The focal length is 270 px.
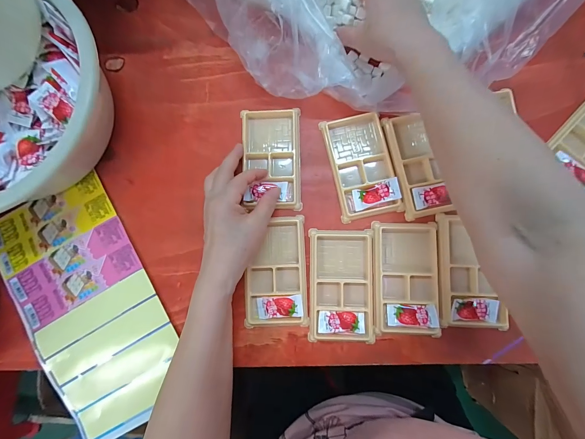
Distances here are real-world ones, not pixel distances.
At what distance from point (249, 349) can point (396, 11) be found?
420mm

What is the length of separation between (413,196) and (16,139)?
1.579ft

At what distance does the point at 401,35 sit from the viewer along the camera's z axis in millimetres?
276

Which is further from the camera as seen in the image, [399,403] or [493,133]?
[399,403]

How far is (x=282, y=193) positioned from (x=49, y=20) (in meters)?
0.328

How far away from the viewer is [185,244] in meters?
0.369

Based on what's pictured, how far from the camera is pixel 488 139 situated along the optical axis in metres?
0.226

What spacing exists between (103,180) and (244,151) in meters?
0.203

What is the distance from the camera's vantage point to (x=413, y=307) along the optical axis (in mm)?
326

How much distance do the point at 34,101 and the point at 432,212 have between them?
48.0 centimetres

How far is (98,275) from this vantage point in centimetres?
35.9

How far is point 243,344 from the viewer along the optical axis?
1.124 ft

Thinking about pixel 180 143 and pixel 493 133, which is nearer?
pixel 493 133

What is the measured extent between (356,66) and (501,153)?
0.223 m

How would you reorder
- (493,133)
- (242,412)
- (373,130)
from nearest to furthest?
(493,133) → (373,130) → (242,412)

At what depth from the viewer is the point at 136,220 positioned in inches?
14.40

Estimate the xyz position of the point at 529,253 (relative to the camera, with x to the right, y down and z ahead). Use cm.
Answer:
(17.5, 2.5, 20.0)

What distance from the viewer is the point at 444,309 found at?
0.329 m

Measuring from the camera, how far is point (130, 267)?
355mm

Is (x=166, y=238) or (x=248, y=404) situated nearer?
(x=166, y=238)

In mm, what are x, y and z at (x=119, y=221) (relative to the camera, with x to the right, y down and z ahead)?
(-233, 3, 365)

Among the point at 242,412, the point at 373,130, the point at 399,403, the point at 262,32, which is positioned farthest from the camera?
the point at 242,412

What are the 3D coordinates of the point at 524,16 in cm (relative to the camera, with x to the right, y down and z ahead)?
(28.5, -24.9, 33.3)
